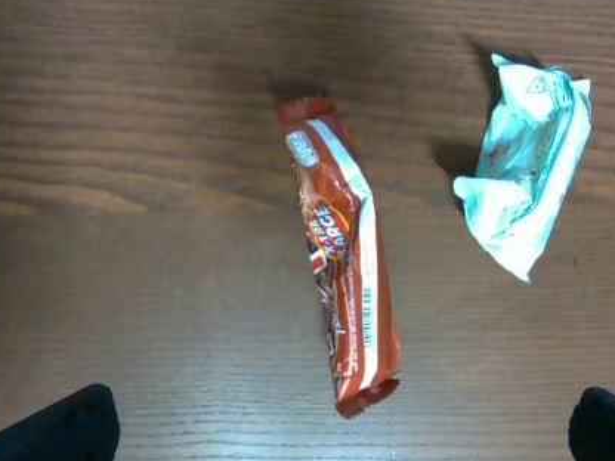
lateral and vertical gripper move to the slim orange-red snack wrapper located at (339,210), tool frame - left: 0.1 cm and down: 2.4 cm
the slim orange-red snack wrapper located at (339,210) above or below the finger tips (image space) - above
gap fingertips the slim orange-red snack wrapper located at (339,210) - 17.1 cm
